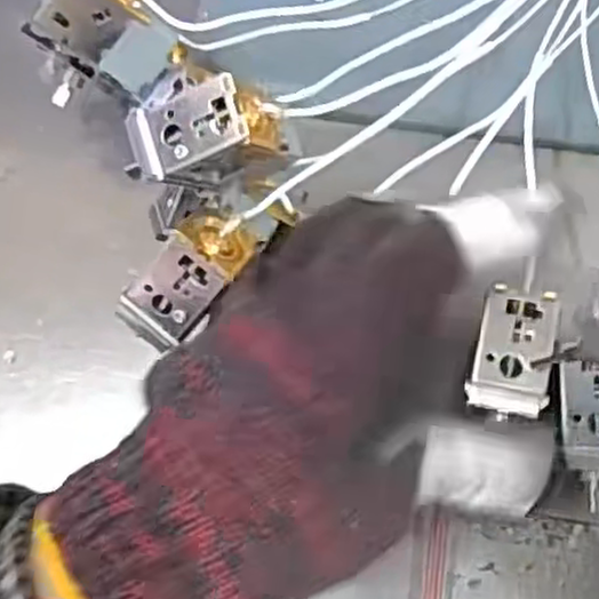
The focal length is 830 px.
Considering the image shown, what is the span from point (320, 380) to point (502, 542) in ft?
0.446

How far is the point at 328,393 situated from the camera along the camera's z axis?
218 mm

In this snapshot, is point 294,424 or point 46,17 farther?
point 46,17

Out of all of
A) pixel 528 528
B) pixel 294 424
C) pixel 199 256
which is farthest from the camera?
pixel 528 528

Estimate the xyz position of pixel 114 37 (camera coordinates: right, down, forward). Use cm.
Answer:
(-7.4, -10.6, 33.6)

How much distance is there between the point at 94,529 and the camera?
0.225 m

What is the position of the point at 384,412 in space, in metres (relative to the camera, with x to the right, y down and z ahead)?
(0.023, 0.031, 0.226)

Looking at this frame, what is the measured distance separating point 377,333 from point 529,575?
0.458 ft

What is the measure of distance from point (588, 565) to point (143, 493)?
17.2 centimetres

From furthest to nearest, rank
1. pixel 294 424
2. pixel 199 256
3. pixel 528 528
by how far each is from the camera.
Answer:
pixel 528 528
pixel 199 256
pixel 294 424

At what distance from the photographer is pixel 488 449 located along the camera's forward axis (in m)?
0.236

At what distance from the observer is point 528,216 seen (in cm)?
23.9

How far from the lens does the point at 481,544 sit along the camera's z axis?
1.020 ft

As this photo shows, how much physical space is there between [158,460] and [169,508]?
14mm

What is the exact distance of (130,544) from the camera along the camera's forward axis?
21.9 centimetres

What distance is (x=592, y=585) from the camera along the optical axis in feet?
0.987

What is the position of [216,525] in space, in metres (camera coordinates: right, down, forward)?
(-0.021, 0.058, 0.215)

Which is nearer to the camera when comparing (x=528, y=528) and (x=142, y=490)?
(x=142, y=490)

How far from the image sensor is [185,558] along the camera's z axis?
21.6 cm

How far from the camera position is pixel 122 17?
332 millimetres

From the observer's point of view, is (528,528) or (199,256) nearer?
(199,256)

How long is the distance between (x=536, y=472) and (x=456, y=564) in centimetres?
8.9

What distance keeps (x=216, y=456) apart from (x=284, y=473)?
2.0 centimetres
